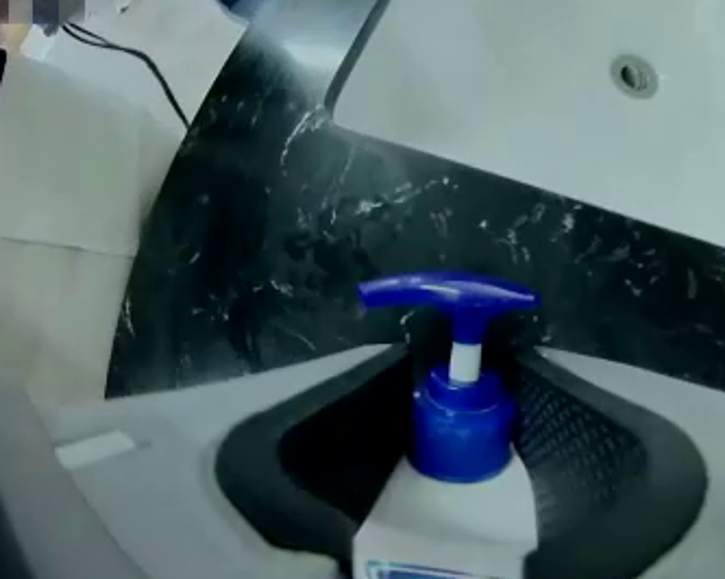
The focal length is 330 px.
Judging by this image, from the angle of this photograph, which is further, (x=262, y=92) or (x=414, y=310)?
(x=262, y=92)

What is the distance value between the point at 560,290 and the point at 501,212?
43mm

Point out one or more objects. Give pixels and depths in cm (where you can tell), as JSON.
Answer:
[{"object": "small white pump bottle", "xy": [447, 549]}, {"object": "black marble counter", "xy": [429, 214], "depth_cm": 14.3}]

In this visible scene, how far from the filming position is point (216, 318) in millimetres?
180

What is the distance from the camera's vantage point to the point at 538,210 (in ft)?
0.415

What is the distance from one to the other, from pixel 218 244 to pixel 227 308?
0.033 metres

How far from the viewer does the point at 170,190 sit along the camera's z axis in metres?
0.196

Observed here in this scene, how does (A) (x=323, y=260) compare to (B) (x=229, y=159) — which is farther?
(B) (x=229, y=159)

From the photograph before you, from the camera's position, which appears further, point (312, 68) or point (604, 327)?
point (312, 68)

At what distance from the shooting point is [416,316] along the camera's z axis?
143mm

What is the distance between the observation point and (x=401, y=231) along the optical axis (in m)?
0.147

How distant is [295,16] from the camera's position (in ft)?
0.567

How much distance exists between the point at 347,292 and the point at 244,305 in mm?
56

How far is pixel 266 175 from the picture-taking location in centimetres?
17.2

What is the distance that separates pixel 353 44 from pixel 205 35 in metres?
1.297

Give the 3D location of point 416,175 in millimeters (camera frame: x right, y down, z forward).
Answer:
(24, -52, 145)

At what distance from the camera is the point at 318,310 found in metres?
0.160

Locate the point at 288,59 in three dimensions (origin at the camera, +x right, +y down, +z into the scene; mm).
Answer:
(-53, -132, 172)
